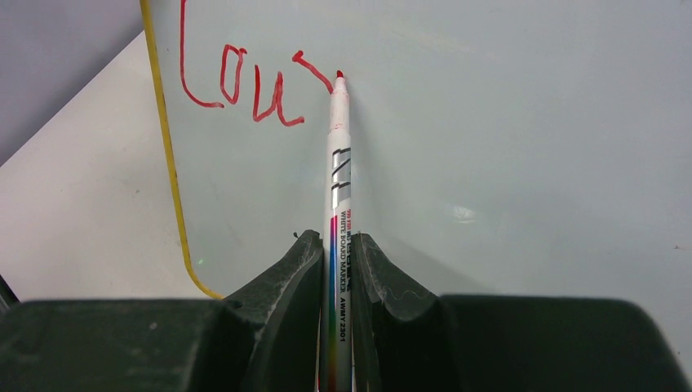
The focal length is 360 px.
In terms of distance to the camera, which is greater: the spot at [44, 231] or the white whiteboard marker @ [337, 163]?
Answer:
the spot at [44, 231]
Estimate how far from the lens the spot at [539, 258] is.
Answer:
about 0.156 m
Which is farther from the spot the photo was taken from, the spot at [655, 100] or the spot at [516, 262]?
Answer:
the spot at [516, 262]
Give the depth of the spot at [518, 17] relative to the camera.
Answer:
about 0.124 m
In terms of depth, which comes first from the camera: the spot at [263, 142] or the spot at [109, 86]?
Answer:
the spot at [263, 142]
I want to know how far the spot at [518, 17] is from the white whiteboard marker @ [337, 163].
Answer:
about 0.083 m
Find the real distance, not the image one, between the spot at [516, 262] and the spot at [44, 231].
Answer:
about 0.447 m
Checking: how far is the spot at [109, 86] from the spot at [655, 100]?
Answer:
about 0.526 m
